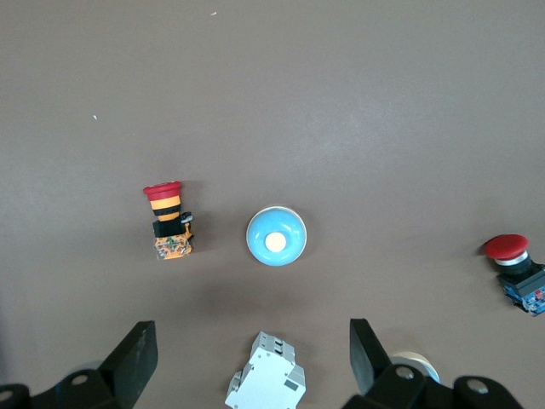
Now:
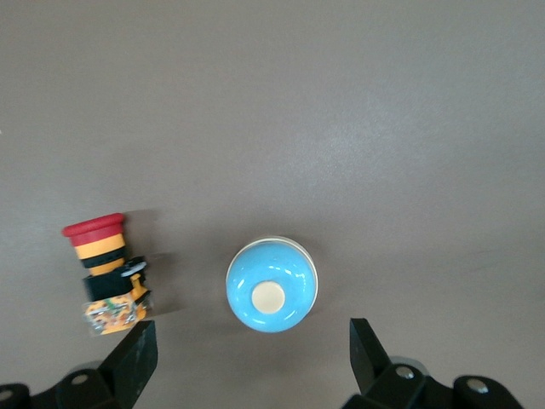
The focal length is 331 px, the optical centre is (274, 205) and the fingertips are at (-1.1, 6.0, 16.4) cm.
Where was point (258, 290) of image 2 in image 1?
[269, 237]
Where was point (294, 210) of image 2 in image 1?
[295, 190]
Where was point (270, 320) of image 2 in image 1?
[275, 257]
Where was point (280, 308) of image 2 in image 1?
[282, 250]
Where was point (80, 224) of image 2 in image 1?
[155, 186]
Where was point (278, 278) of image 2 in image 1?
[282, 231]
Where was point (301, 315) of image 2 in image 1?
[294, 257]
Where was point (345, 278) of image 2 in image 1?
[324, 238]
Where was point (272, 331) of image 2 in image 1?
[275, 264]
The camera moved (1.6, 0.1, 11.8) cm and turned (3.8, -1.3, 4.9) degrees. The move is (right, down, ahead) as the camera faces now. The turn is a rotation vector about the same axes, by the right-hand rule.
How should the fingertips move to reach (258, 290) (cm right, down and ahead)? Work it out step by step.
Match in image 1: (269, 237)
Lens distortion: small
Without the rotation = (269, 237) rotated by (-3.8, 1.3, -4.9) degrees = (280, 259)
Parallax in y = 259 - 290 = -31 px
Pixels from centre = 259 - 205 = 54 px
Depth = (focal length * move down - pixels from centre * move ahead) / parallax = (331 * 0.1 - 54 * 11.8) / (-31) = (33.1 - 637.2) / (-31) = -604.1 / (-31) = 19.5 cm
Right of the camera = (x - centre x) * depth / focal length = (258 - 274) * 19.5 / 331 = -0.9 cm
Down from the camera = (y - centre y) * depth / focal length = (290 - 205) * 19.5 / 331 = 5.0 cm
Offset = (right, down, depth) - fingertips = (-0.9, 5.0, 19.5) - (-1.1, 6.0, 16.4) = (0.2, -1.0, 3.1) cm
Between the fingers? no
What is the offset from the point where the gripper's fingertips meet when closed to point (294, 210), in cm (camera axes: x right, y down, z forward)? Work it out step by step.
Match in image 1: (295, 190)
Lens distortion: small
Without the rotation = (295, 190) rotated by (-3.8, 1.3, -4.9) degrees = (302, 210)
Parallax in x = 302 - 294 = 8 px, too small to triangulate
Depth by eye ≈ 23.6 cm
Right of the camera = (x - centre x) * depth / focal length = (294 - 274) * 23.6 / 331 = 1.4 cm
Down from the camera = (y - centre y) * depth / focal length = (210 - 205) * 23.6 / 331 = 0.4 cm
Offset = (right, down, depth) - fingertips = (1.4, 0.4, 23.6) - (-1.1, 6.0, 16.4) = (2.5, -5.6, 7.2) cm
Between the fingers? no
